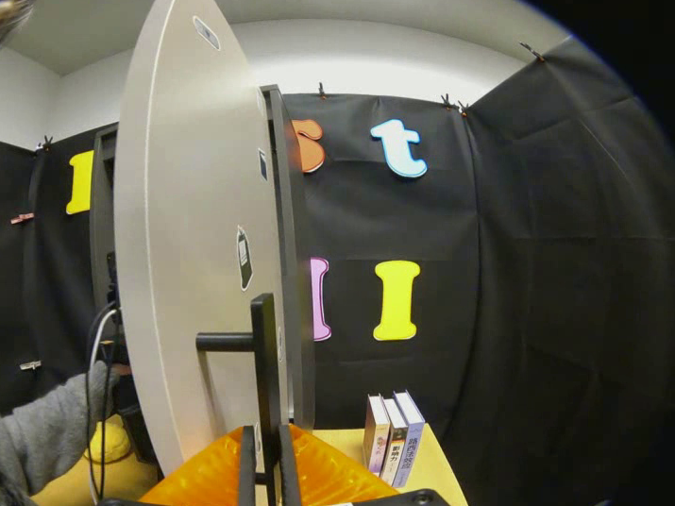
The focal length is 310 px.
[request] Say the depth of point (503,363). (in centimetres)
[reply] I'd say 83.9 centimetres.
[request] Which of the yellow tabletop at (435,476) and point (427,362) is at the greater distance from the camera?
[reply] Point (427,362) is farther.
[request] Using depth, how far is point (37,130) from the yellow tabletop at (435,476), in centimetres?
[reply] It's about 212.9 centimetres.
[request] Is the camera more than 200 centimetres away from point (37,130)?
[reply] Nope.
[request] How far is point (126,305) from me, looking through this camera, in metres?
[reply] Roughly 0.080 metres from the viewpoint.
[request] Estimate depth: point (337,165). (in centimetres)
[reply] Estimated at 95.0 centimetres.
